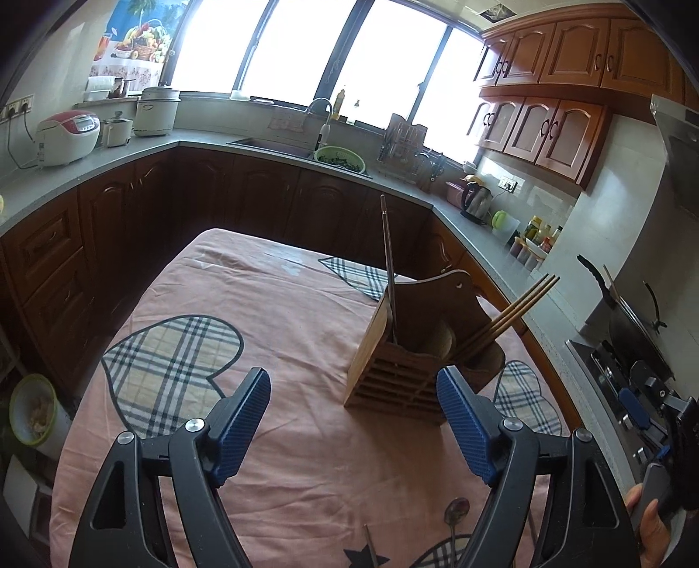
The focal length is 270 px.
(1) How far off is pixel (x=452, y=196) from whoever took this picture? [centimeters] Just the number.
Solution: 164.1
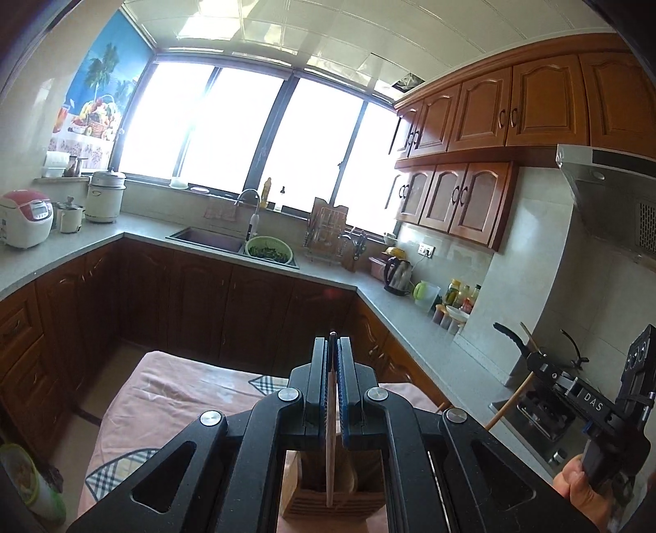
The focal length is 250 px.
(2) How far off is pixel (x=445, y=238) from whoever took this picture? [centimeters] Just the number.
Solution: 159.6
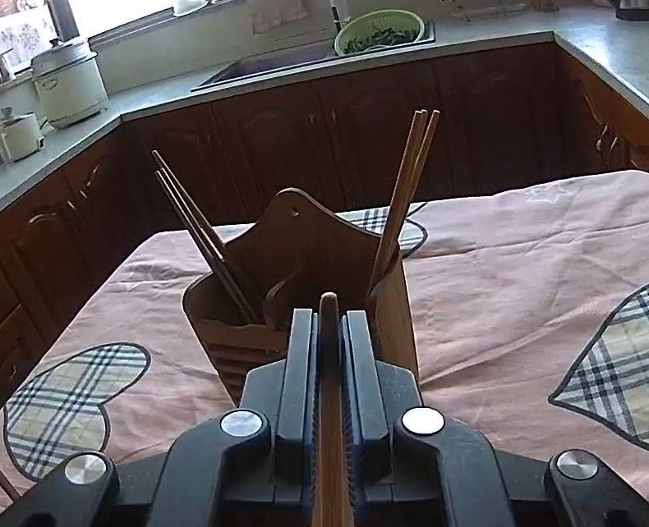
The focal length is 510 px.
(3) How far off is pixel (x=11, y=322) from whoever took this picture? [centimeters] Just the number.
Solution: 112.6
